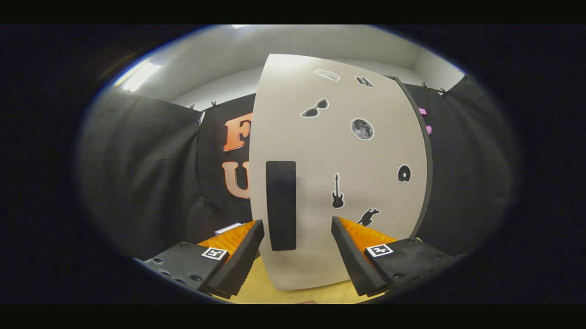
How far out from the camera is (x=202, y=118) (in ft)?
4.157

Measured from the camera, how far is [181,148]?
1066 mm

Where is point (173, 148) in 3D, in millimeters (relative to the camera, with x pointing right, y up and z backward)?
(-1069, 219, -979)

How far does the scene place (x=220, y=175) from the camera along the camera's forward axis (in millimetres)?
1148

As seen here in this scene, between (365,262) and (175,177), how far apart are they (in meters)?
1.430

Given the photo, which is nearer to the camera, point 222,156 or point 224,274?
point 224,274

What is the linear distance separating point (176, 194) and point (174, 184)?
108mm

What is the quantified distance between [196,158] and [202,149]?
0.412 ft

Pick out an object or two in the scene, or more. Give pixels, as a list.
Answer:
- tall pale cabinet door (348, 160)
- yellow tabletop (265, 292)

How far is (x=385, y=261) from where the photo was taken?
0.061m

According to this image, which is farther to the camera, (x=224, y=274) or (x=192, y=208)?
(x=192, y=208)

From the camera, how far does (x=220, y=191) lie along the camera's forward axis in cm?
114.8

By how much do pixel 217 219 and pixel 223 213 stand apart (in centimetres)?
12.3

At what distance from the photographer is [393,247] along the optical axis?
0.237 feet

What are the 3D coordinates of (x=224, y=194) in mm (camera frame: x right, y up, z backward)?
(-593, -229, -1135)

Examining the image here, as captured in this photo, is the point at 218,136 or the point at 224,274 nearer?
the point at 224,274

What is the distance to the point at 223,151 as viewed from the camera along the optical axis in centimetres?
115.1

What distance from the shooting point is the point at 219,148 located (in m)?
1.167
